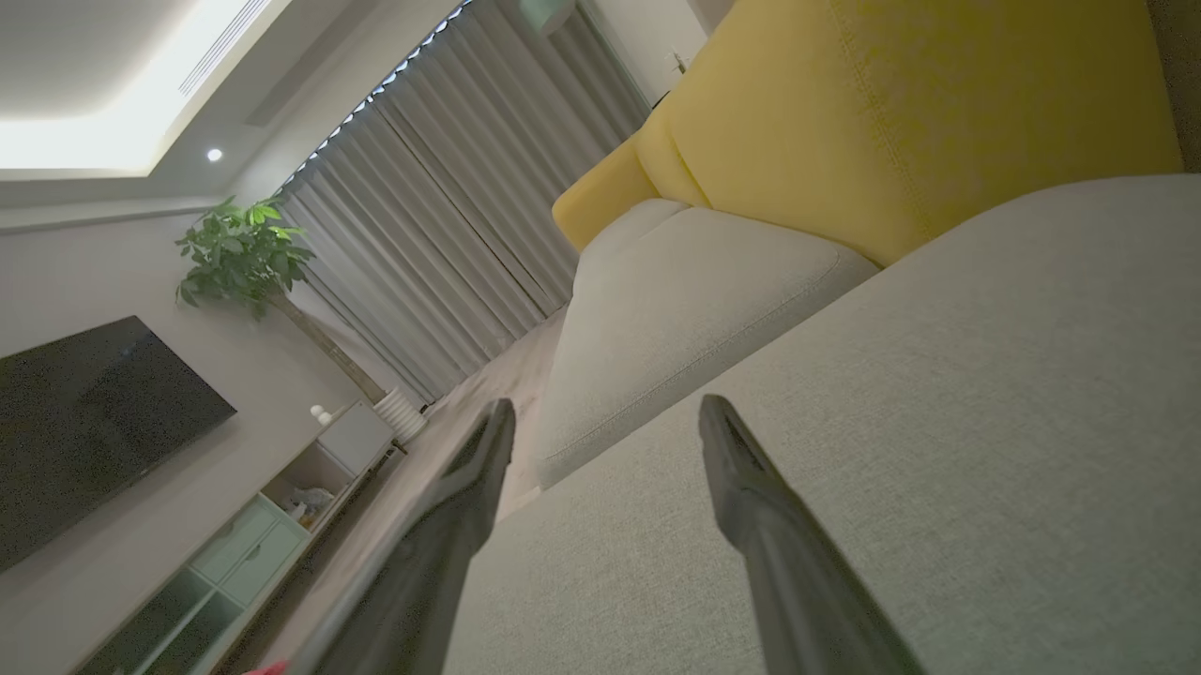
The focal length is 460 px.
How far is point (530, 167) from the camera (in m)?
3.39
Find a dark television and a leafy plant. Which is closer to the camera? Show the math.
Dark television: at (85, 423), depth ≈ 188.6 cm
Leafy plant: at (240, 247), depth ≈ 280.0 cm
Depths: 188.6 < 280.0
Closer: dark television
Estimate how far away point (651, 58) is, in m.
2.33
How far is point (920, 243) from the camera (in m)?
0.53
